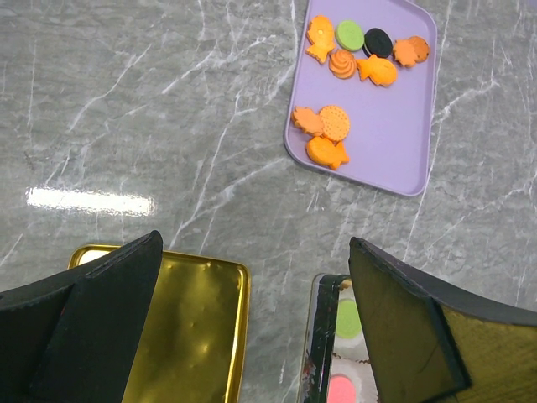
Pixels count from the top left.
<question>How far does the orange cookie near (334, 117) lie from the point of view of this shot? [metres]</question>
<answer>0.420 m.</answer>
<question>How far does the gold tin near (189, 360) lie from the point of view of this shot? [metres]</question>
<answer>0.330 m.</answer>
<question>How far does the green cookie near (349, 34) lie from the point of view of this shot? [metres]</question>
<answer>0.454 m.</answer>
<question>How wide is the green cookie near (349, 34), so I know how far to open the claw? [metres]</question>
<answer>0.044 m.</answer>
